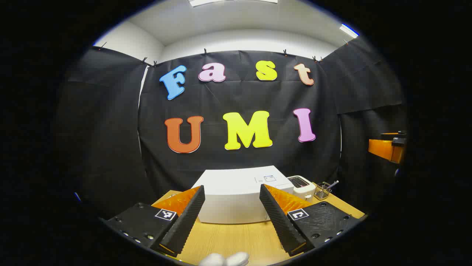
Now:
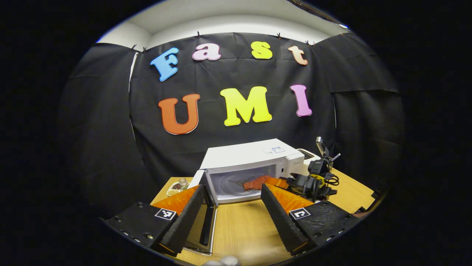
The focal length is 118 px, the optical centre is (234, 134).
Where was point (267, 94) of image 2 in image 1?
[269, 118]
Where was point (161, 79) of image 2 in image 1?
[169, 98]
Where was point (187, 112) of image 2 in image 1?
[191, 133]
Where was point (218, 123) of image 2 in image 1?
[219, 146]
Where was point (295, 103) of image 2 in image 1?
[297, 128]
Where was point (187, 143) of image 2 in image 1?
[189, 161]
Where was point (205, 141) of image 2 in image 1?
[205, 161]
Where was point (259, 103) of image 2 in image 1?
[260, 129]
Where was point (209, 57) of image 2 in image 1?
[214, 78]
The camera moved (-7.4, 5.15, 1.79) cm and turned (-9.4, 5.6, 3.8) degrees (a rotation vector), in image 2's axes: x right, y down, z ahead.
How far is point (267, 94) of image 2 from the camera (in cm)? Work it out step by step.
Match in image 1: (269, 118)
Lens distortion: too large to triangulate
Estimated depth ≈ 78.2 cm
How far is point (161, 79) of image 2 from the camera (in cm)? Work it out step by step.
Match in image 1: (169, 98)
Lens distortion: too large to triangulate
Estimated depth ≈ 64.9 cm
